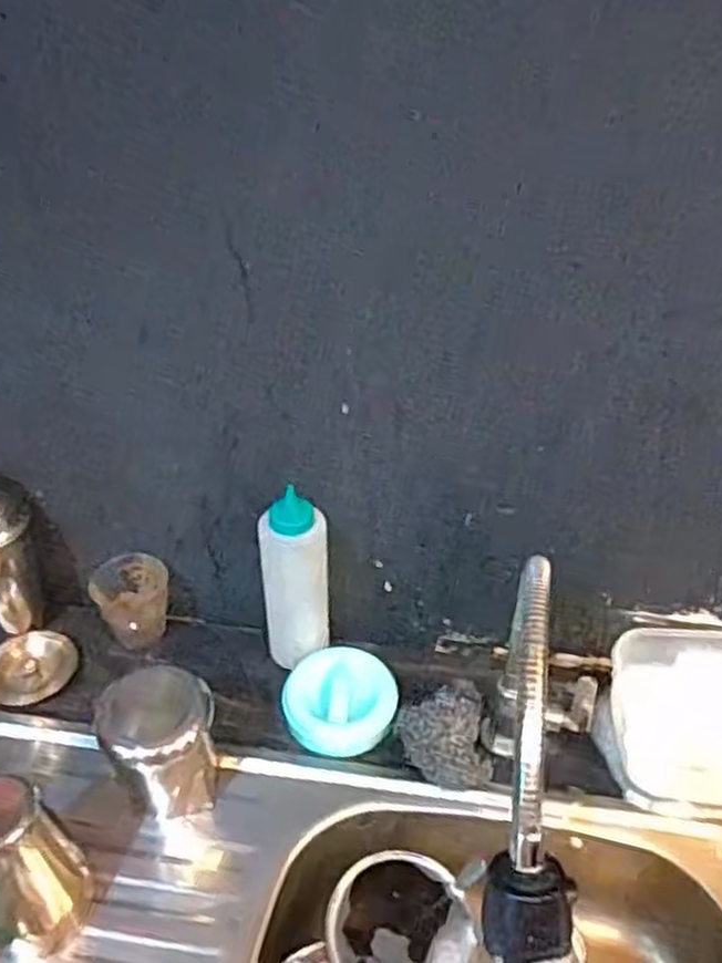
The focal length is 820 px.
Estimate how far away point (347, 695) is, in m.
0.743
